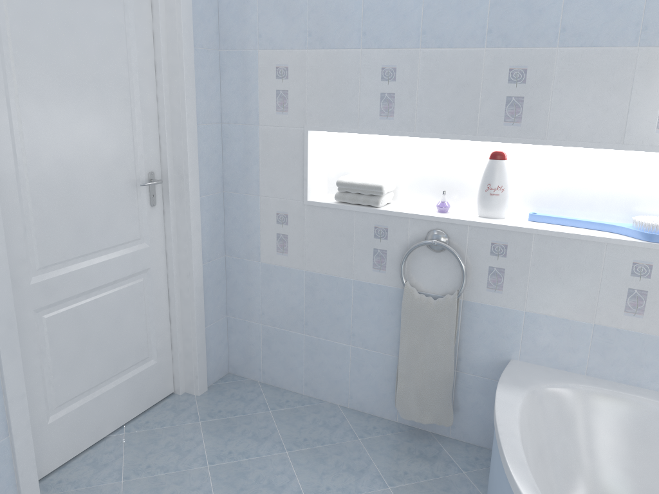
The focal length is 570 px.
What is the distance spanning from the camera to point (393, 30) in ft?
7.43

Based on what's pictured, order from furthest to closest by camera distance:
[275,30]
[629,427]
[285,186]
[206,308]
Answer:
[206,308], [285,186], [275,30], [629,427]

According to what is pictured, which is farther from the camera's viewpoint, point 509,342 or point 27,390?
point 509,342

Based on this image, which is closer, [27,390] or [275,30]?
[27,390]

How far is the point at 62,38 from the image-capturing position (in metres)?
2.05

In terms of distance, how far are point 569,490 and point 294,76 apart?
199 cm

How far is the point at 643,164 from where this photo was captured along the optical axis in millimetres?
2145

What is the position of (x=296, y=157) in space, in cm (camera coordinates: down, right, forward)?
(-41, -15, 260)

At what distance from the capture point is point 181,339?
111 inches

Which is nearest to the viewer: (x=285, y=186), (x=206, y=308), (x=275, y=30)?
(x=275, y=30)

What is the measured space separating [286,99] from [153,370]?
1.42 m

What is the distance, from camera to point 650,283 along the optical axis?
2.06 meters

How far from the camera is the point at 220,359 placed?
119 inches

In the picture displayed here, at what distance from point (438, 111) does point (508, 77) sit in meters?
0.29

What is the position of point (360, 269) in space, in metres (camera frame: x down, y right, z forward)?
(0.10, 0.14, 2.58)

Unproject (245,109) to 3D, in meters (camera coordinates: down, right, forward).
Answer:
(-0.64, -0.39, 2.67)

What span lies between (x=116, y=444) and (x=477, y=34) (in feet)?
7.35

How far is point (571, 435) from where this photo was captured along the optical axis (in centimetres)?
215

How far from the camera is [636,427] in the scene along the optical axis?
2.08 metres

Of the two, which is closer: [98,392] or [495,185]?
[495,185]

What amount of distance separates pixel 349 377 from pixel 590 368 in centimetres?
108

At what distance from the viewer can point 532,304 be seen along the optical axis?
227 centimetres

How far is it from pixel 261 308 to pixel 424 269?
2.97 ft
